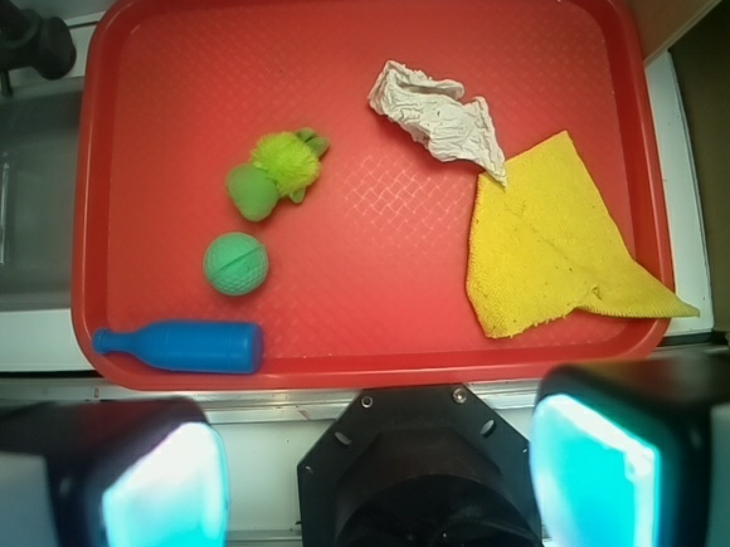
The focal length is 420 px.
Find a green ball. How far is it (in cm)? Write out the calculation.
Location: (237, 263)
Opposite edges: (204, 264), (268, 264)
Size in the image = 268 - 204 = 64 px
Actual size ~ 3.8 cm
Distance from the camera = focal length * actual size / size in the image = 420 * 3.8 / 64 = 24.9 cm
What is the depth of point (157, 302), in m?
0.279
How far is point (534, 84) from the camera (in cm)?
30.3
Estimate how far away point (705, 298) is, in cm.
30.0
